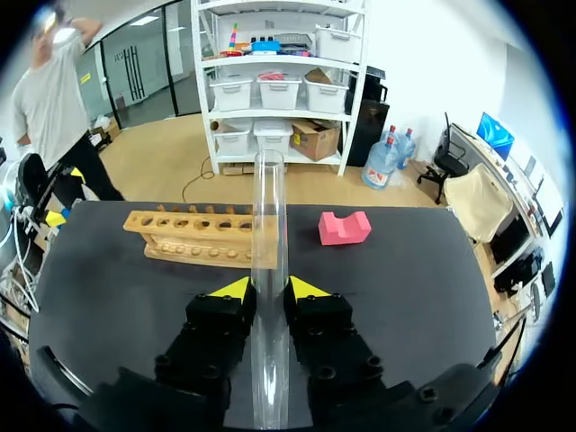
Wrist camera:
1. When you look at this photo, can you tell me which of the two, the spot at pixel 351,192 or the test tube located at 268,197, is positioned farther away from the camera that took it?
spot at pixel 351,192
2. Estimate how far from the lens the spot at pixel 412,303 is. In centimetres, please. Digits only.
22.8
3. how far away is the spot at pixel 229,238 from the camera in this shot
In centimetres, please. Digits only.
22.1
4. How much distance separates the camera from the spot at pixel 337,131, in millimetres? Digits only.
1431
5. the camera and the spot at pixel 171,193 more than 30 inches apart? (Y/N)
Y
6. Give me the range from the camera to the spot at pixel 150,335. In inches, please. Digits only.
7.4
